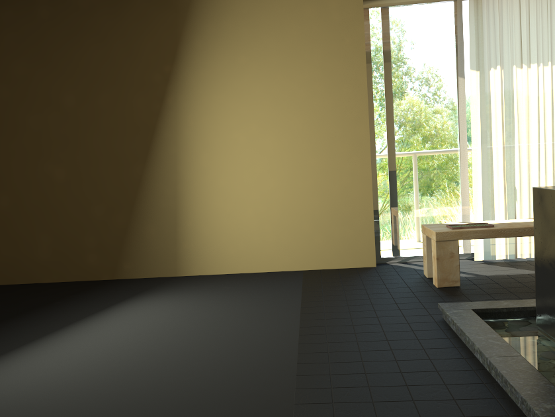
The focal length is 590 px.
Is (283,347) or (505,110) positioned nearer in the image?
(283,347)

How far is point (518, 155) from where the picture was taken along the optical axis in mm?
4983

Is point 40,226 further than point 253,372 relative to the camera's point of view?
Yes

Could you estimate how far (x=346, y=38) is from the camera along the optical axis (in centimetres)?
502

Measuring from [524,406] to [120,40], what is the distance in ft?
14.3

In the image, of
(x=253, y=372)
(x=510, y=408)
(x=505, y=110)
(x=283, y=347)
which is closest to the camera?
(x=510, y=408)

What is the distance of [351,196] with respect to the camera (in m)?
5.11

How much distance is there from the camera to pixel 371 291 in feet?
13.8

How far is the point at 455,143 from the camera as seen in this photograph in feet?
17.1

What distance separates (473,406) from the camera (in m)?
2.21

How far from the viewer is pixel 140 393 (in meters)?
2.51

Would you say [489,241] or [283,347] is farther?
[489,241]

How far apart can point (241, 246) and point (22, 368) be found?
8.27 ft

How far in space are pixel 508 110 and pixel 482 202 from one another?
0.78m

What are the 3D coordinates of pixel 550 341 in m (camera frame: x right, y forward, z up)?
(1.31, 2.85, -0.64)

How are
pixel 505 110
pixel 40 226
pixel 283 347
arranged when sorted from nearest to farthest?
pixel 283 347
pixel 505 110
pixel 40 226

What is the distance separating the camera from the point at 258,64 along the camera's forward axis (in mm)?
5075

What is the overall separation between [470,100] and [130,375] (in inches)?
143

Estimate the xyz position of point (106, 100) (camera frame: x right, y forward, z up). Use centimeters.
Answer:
(-152, 517, 95)

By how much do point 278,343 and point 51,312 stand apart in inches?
75.7

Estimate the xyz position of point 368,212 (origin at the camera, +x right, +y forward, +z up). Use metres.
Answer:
(0.79, 5.12, -0.03)

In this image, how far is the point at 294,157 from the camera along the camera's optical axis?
202 inches

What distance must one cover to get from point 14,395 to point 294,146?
10.4ft
